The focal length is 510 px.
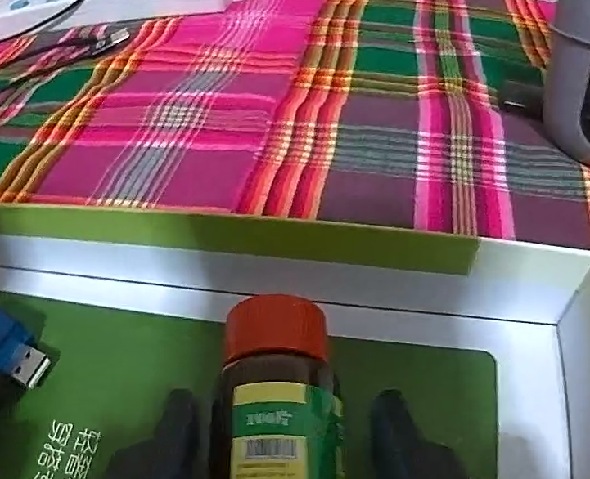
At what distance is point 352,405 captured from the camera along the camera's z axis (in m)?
0.133

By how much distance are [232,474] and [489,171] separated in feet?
0.533

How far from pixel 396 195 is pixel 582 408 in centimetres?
10.7

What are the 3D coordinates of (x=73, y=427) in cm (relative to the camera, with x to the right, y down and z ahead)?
(-6.5, 5.4, 13.0)

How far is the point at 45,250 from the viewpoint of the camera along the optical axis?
0.530ft

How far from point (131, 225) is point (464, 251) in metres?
0.096

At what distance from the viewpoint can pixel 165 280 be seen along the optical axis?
0.161m

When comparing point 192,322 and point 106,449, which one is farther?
point 192,322

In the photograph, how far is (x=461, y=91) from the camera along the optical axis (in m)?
0.248

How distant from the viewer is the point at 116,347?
0.148m

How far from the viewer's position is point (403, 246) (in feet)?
0.438

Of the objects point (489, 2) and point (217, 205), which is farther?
point (489, 2)

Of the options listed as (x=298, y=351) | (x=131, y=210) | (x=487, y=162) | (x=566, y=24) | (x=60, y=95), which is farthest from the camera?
(x=60, y=95)

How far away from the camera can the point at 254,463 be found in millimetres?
96

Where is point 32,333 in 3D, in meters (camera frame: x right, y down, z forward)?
(-0.089, 0.031, 0.152)

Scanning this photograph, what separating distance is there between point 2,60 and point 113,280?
291 millimetres

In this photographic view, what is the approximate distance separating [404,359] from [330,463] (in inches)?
1.94

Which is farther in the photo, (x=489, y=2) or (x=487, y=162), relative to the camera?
(x=489, y=2)

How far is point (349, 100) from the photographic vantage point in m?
0.244

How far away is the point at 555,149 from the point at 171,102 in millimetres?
190

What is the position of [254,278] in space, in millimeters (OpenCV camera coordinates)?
(-12, 12, 152)

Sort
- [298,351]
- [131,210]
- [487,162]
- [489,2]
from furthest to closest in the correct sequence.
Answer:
[489,2]
[487,162]
[131,210]
[298,351]

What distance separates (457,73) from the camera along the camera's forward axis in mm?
263
